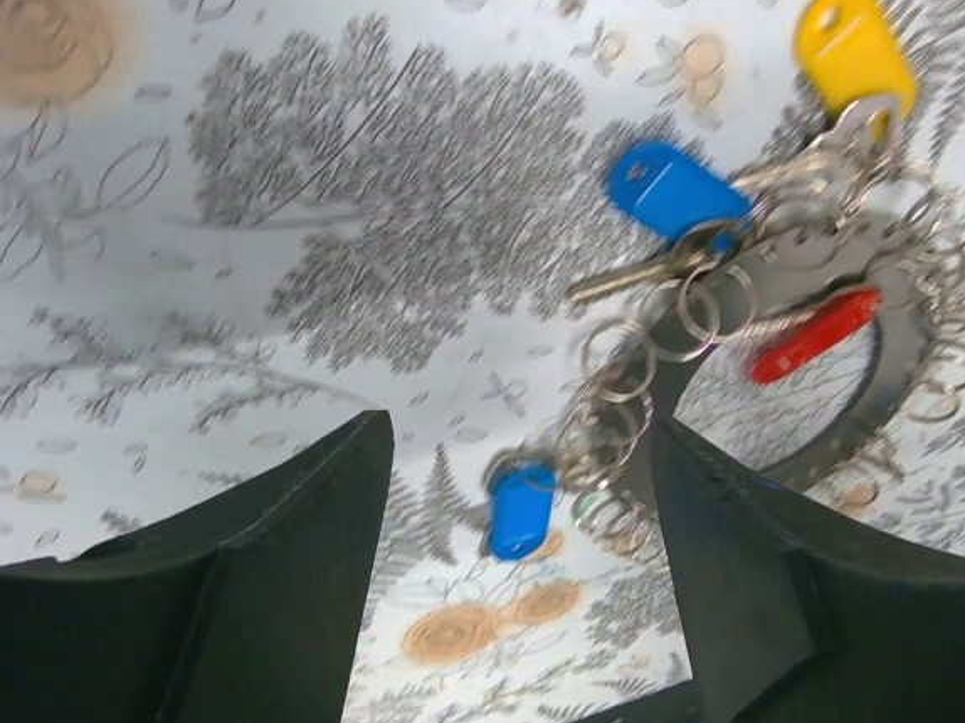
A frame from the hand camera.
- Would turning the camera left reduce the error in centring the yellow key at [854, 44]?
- no
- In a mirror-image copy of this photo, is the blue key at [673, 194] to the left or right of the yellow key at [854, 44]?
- right
